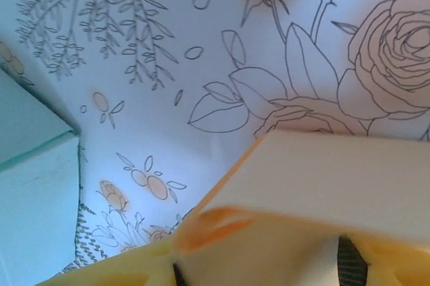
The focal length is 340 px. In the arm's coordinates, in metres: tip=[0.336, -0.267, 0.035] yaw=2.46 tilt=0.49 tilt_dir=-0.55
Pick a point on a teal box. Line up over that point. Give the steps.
Teal box: at (26, 177)
Going straight down, the gripper lands at: (270, 249)
Error right in the picture ≈ -0.110 m
Error up in the picture ≈ -0.009 m, after correcting for the viewing angle (in raw pixels, the point is above the landing spot)
Picture right, in the arm's axes = (cos(yaw), sin(yaw)) = (cos(2.46), sin(2.46)) = (-0.777, 0.630)
Picture up, in the arm's axes = (-sin(yaw), cos(yaw)) = (-0.630, -0.777)
Move = error right × picture right + error up × picture up = -0.110 × (-0.777, 0.630) + (-0.009) × (-0.630, -0.777) = (0.091, -0.062) m
Target = tip + move = (0.336, -0.267) + (0.091, -0.062) = (0.427, -0.329) m
Length of the move = √(0.091² + (-0.062)²) = 0.110 m
Lined up before the move (within 0.02 m)? 0.110 ≥ 0.02, so no
